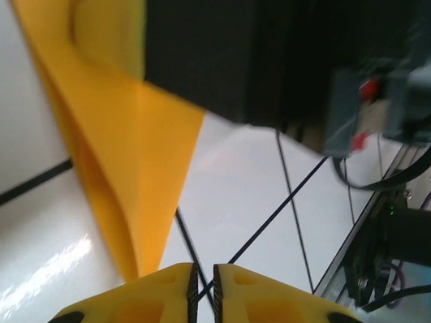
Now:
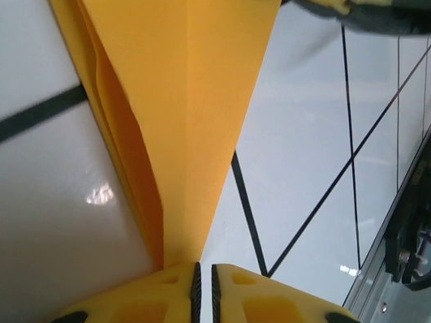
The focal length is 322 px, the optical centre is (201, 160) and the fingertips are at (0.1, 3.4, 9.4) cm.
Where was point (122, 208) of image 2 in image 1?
[96, 242]
